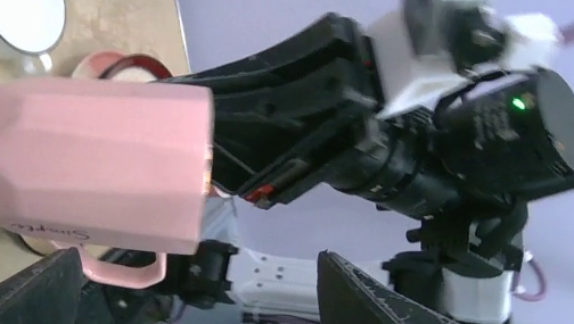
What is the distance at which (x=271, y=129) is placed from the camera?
9.83 inches

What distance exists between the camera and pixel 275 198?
281 mm

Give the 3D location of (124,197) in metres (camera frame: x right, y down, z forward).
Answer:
(-0.070, 0.015, 0.204)

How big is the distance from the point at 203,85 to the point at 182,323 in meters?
0.62

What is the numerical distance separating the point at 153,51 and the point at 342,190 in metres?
0.54

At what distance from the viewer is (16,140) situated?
195 millimetres

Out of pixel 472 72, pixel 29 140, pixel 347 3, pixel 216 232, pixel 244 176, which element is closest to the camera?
pixel 29 140

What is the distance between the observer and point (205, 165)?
209 mm

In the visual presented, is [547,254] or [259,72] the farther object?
[547,254]

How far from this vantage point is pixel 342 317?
0.371 feet

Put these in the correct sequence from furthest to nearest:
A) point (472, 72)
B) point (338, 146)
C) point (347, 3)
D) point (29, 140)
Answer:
point (347, 3) > point (338, 146) > point (472, 72) > point (29, 140)

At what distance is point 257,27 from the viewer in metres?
0.84

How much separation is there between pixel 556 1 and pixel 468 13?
57.8 cm

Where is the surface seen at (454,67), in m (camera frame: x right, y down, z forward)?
(0.073, -0.041, 0.229)

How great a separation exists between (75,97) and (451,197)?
0.748 ft

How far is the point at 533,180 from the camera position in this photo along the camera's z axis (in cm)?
27.1

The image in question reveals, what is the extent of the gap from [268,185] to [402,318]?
0.19 m

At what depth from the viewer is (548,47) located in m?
0.22

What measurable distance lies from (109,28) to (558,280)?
2.523 feet

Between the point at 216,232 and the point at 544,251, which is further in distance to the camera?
the point at 216,232

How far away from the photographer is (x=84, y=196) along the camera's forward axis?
20.2cm

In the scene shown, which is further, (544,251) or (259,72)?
(544,251)

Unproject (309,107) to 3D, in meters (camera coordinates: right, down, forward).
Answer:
(0.009, -0.025, 0.234)
